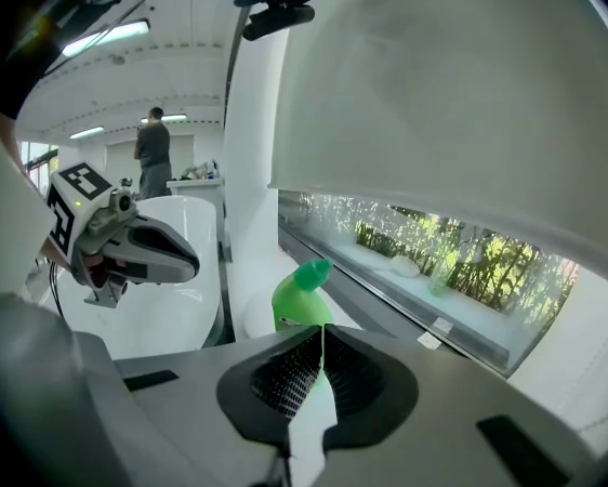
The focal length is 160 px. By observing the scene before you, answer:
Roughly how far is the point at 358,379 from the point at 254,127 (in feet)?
2.43

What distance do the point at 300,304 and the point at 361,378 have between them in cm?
13.2

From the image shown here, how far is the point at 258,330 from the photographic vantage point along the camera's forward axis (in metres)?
0.34

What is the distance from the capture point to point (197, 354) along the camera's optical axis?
0.200ft

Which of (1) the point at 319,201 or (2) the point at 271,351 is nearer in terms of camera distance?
(2) the point at 271,351

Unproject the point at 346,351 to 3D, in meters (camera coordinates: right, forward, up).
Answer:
(0.022, 0.075, -0.057)

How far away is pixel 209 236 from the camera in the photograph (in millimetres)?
650

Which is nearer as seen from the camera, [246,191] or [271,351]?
[271,351]

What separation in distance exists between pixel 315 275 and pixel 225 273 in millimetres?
552

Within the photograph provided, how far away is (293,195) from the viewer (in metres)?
1.14

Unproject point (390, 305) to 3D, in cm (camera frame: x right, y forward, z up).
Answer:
(21.7, 36.9, -16.1)

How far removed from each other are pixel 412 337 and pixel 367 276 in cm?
25.3

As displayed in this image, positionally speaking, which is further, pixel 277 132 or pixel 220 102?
pixel 220 102

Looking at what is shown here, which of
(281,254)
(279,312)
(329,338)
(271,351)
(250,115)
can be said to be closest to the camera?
(271,351)

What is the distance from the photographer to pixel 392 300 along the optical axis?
38.5cm

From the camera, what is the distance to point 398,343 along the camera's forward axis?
2.64 inches

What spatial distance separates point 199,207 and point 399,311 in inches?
42.25

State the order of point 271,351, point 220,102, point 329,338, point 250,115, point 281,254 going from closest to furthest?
point 271,351 → point 329,338 → point 250,115 → point 281,254 → point 220,102

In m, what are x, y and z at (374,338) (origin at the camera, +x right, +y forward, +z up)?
(0.038, 0.077, -0.052)

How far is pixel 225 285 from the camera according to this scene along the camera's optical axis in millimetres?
538

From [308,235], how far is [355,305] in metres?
0.59

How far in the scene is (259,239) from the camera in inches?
28.17

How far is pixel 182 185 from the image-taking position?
4.254ft
